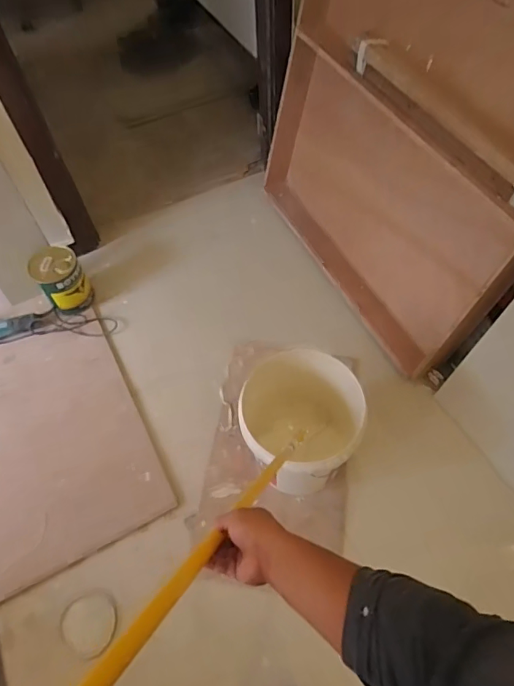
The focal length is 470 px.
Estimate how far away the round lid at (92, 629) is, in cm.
121.8
